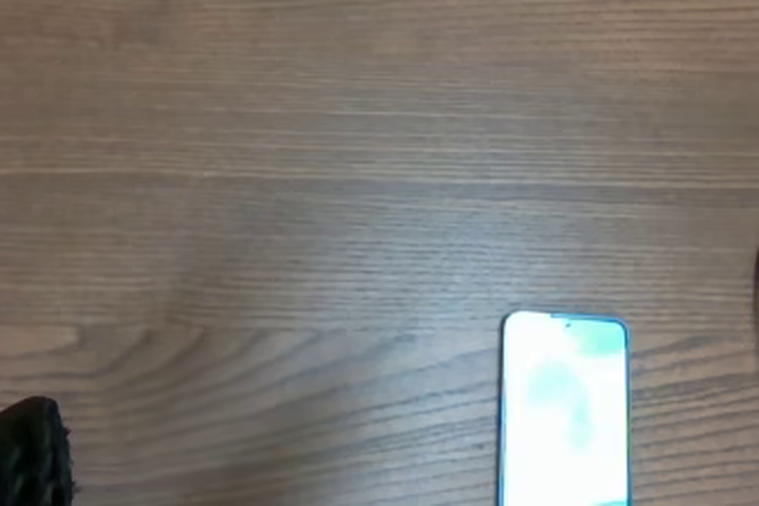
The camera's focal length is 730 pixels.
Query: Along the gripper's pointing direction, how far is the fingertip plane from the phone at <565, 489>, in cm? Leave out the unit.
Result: 21.8
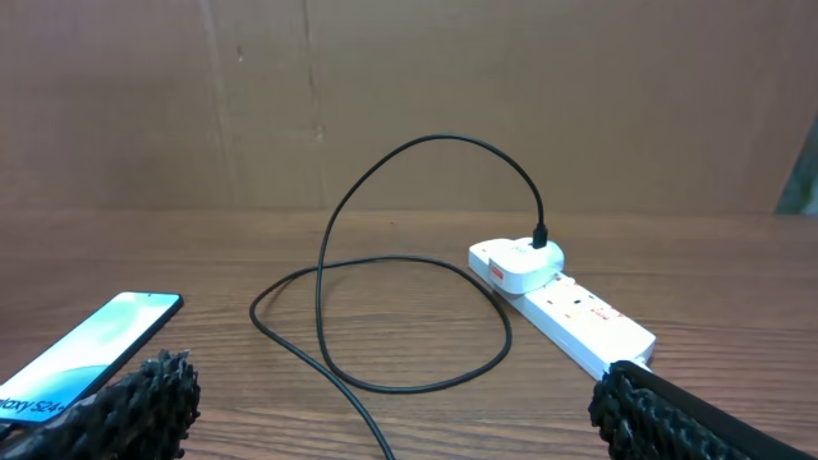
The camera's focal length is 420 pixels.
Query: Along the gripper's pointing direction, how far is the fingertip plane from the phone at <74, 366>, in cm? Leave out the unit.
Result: 19.0
